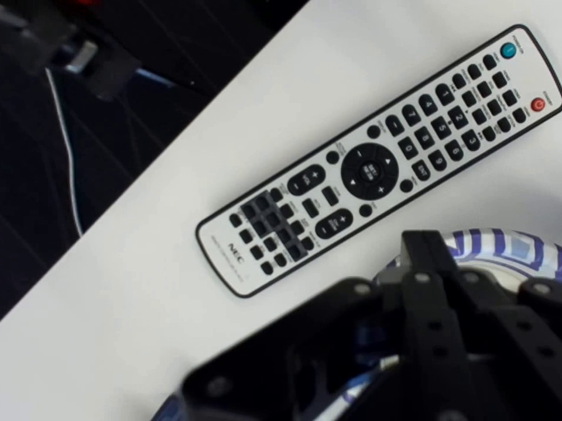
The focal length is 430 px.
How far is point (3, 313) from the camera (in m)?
1.114
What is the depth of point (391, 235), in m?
0.249
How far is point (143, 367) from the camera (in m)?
0.267
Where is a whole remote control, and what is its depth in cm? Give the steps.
Position in the image: (493, 95)
Edge pixels: (212, 266), (548, 61)
Apparent size = √((548 - 212)² + (266 - 61)²) = 394 px
Actual size ≈ 20.7 cm
Distance = focal length × actual size / apparent size = 430 × 20.7 / 394 = 22.6 cm
